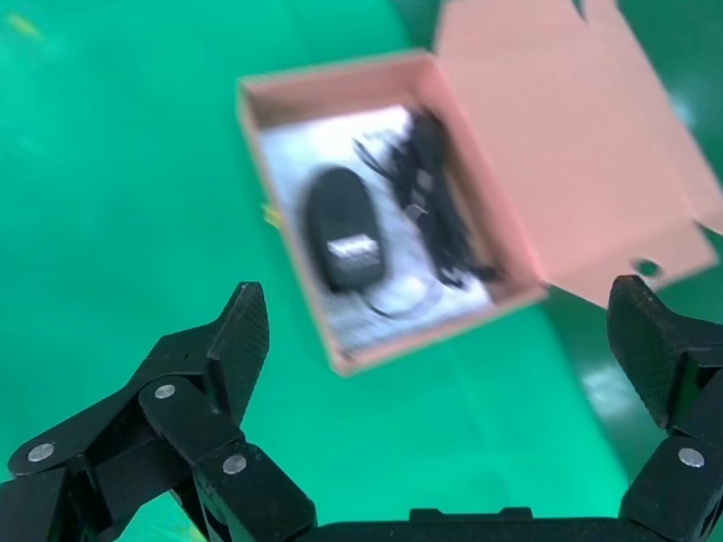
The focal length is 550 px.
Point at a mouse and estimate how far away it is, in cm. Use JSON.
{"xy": [344, 228], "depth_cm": 43.4}
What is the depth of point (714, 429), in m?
0.088
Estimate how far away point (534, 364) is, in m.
0.485
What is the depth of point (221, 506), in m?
0.077
